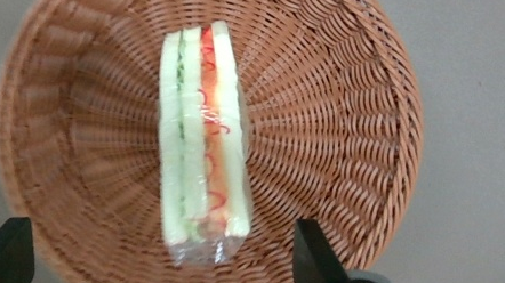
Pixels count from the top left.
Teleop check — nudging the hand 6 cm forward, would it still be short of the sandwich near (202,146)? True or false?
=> True.
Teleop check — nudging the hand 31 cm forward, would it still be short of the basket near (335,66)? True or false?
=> False.
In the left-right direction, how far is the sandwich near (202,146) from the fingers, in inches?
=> For the fingers to line up with the sandwich near (202,146), the hand should shift 0.6 in right.
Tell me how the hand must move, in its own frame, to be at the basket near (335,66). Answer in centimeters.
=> In gripper coordinates, the offset from the fingertips to the basket near (335,66) is 11.6 cm right, 3.6 cm up and 18.1 cm forward.
